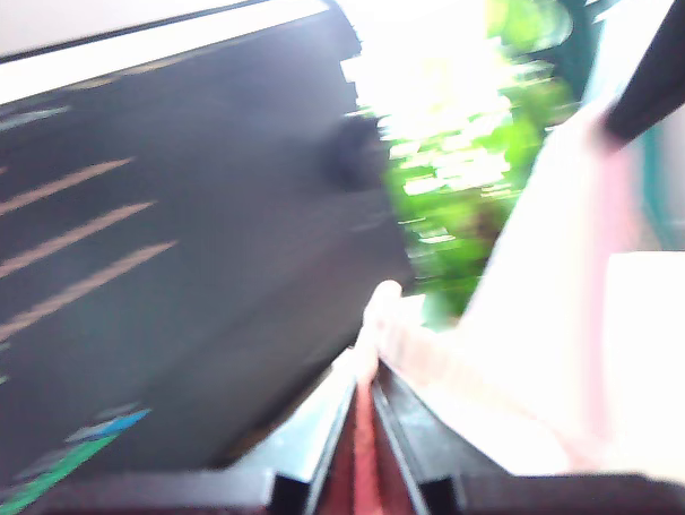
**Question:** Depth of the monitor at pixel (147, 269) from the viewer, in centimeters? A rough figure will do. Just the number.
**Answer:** 35

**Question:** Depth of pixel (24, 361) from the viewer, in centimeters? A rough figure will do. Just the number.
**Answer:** 30

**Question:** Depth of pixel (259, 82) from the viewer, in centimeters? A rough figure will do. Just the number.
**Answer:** 41

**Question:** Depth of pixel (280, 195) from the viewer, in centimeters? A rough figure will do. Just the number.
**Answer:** 43

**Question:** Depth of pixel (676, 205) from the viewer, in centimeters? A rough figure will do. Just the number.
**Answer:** 167

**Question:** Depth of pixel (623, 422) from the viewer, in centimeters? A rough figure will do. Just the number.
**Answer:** 46

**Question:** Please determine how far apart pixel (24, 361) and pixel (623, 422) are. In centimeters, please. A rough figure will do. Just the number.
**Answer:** 48

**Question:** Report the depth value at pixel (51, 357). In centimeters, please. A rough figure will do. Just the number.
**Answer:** 31

